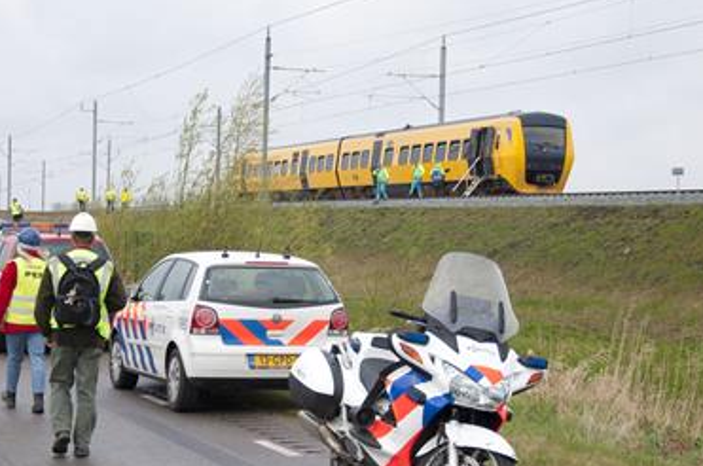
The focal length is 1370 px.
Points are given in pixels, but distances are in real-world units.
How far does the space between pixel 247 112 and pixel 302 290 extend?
37.5 ft

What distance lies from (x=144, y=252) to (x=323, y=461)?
1722 centimetres

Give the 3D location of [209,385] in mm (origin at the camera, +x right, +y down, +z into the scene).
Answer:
(-1418, 1522, 13620)

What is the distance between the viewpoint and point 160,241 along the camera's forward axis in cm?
2651

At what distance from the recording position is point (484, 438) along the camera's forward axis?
789 cm

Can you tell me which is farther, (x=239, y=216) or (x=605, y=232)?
(x=605, y=232)

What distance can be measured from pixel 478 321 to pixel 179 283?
20.8 feet

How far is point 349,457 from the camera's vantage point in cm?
900

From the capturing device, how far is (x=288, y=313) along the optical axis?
13.7m

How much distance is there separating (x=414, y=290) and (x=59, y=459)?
16.5 m

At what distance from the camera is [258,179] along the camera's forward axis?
25.1m

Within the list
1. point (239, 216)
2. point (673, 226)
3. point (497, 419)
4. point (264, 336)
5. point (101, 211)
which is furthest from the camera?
point (673, 226)

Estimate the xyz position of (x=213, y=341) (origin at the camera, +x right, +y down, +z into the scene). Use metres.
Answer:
(-1.36, 1.07, 13.47)

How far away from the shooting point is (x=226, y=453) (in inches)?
440

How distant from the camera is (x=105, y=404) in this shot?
14.2 meters

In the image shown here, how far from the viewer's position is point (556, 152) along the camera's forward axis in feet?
145

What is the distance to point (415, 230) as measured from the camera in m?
45.3

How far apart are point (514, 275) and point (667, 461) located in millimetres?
26865

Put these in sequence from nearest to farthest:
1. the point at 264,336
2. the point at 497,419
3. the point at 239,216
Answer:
1. the point at 497,419
2. the point at 264,336
3. the point at 239,216

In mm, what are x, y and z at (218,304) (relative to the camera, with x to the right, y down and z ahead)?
(-1314, 703, 13560)

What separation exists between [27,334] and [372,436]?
6001mm

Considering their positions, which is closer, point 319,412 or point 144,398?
point 319,412

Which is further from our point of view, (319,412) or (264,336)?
(264,336)
